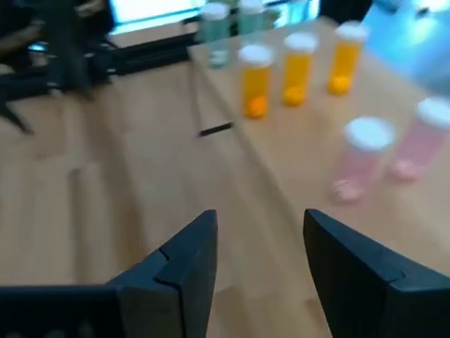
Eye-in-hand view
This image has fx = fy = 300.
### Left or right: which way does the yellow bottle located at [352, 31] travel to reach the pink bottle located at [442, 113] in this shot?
Right

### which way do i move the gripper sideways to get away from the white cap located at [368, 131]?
Left

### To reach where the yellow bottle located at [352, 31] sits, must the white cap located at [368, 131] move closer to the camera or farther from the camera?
Farther

